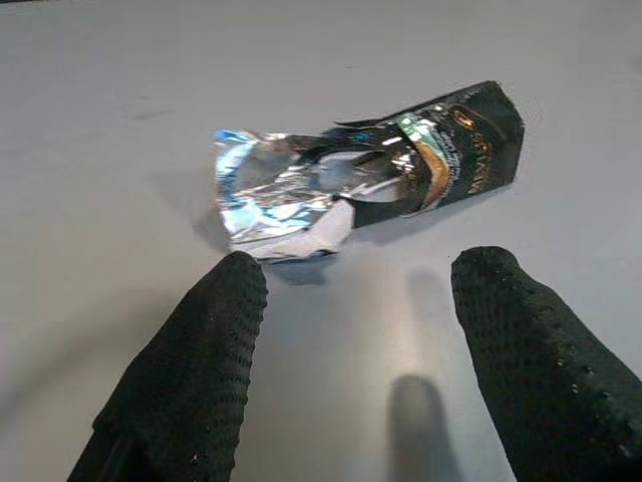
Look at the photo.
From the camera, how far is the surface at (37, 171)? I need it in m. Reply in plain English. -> The surface at (37, 171) lies at roughly 0.160 m from the camera.
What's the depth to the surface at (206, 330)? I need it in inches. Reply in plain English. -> The surface at (206, 330) sits 2.7 in from the camera.
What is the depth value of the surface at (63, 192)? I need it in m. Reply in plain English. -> The range from the camera to the surface at (63, 192) is 0.152 m.
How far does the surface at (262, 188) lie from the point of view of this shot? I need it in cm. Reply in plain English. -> Measured from the camera, the surface at (262, 188) is 13.9 cm away.
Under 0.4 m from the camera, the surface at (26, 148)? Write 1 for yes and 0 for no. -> 1
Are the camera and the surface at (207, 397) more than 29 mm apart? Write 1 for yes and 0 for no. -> 1
